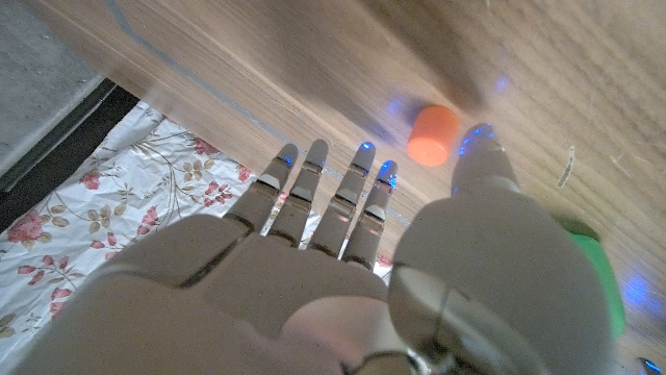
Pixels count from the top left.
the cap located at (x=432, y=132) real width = 2.7 cm
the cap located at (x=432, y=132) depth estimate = 14.0 cm
